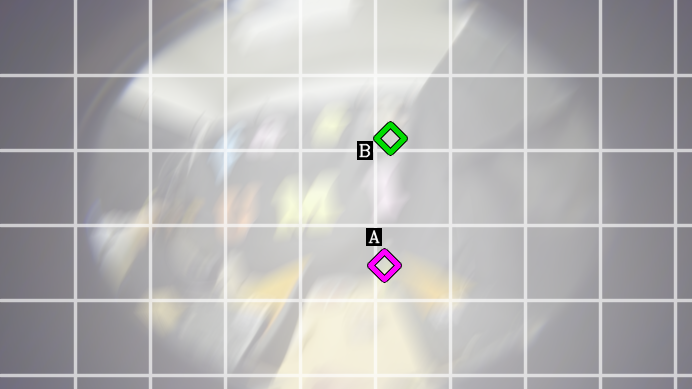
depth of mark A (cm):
64.4
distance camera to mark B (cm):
107.2
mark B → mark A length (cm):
88.8
